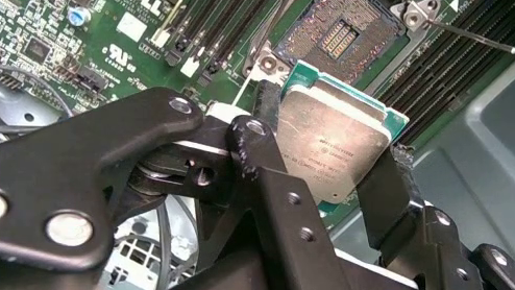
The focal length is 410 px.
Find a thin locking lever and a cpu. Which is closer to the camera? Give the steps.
Thin locking lever: pixel (477, 37), depth ≈ 23.9 cm
Cpu: pixel (334, 142), depth ≈ 14.4 cm
Comparison: 14.4 < 23.9
Closer: cpu
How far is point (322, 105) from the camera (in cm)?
13.9
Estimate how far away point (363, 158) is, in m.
0.147
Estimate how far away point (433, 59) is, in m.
0.242
